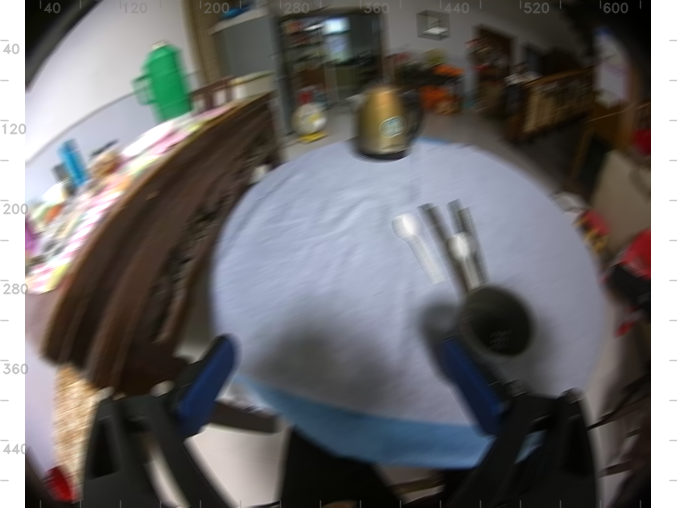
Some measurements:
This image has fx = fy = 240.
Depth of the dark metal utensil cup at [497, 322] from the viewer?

8.6 inches

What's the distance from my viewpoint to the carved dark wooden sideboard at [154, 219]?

10.6 inches

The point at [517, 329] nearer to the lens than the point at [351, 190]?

Yes

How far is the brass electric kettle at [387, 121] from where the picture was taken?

20.4 inches

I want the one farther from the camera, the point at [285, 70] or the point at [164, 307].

The point at [285, 70]

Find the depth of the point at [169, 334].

11.6 inches

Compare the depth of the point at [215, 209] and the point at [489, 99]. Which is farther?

The point at [489, 99]

